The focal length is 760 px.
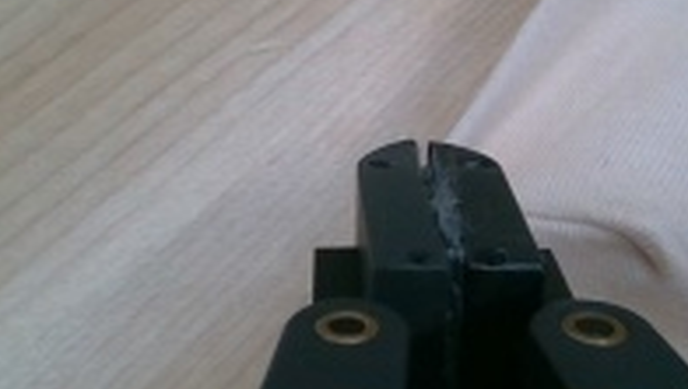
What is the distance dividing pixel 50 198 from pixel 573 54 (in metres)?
0.083

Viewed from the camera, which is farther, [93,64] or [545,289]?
[93,64]

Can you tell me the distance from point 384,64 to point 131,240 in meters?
0.053

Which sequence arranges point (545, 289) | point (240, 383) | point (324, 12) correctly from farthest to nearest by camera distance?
1. point (324, 12)
2. point (240, 383)
3. point (545, 289)

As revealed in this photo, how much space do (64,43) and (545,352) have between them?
9.5cm

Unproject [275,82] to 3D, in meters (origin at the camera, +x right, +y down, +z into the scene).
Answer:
(-0.012, -0.019, 0.129)

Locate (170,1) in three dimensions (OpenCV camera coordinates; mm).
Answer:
(-30, -34, 133)

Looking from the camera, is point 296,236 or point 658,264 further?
point 296,236

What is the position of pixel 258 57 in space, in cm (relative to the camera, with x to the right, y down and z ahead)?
(-1.5, -2.3, 13.1)

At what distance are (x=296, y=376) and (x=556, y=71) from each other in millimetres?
70

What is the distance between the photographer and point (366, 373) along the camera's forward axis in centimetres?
6.7

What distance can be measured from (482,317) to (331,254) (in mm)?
22

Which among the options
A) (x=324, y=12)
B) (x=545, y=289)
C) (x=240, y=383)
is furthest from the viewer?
(x=324, y=12)

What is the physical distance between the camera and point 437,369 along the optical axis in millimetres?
81

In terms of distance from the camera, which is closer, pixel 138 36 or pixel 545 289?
pixel 545 289

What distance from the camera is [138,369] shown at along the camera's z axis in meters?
0.108

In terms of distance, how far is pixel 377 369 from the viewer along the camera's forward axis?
0.067m

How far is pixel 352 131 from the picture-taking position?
12.8 cm

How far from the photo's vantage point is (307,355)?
69 millimetres

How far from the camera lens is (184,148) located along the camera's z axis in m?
0.122

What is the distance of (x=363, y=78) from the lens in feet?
0.434

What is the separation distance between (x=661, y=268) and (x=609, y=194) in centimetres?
1.2

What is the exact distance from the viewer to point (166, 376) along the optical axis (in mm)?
108
